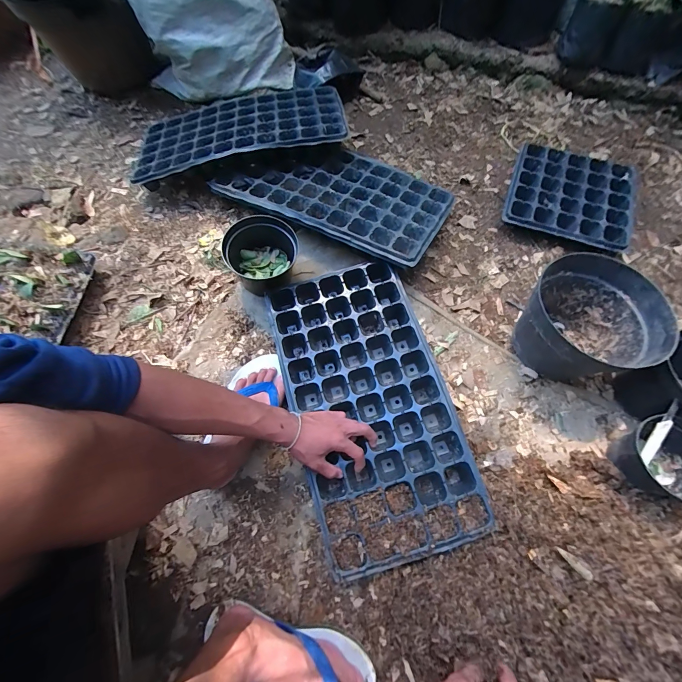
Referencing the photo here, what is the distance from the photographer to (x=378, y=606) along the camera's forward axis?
0.512 metres

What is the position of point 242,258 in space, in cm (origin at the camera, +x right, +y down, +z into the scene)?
(-22.2, -18.6, 73.1)

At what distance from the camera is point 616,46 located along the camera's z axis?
843 mm

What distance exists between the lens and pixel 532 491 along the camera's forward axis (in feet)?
1.784

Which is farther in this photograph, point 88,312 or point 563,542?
point 88,312

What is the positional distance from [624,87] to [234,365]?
1251mm

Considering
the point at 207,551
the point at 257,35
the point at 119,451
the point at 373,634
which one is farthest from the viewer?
the point at 257,35

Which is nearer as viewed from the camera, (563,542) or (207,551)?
(563,542)

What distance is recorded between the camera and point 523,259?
30.25 inches

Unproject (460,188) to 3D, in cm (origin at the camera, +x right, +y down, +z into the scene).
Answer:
(31.5, -40.1, 85.6)

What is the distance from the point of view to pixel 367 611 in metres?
0.514

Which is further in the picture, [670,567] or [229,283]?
[229,283]

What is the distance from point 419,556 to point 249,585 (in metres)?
0.290

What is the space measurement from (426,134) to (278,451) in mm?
921

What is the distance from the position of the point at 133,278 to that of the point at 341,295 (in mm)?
503

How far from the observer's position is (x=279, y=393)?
618mm

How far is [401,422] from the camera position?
0.598 metres

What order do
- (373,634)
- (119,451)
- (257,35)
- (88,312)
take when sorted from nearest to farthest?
(119,451) < (373,634) < (88,312) < (257,35)

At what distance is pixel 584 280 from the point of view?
2.038ft

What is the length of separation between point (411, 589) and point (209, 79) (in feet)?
4.248

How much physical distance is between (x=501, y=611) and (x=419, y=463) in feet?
0.724

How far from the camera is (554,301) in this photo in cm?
66.8

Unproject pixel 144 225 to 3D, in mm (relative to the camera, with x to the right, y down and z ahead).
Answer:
(-491, -290, 815)
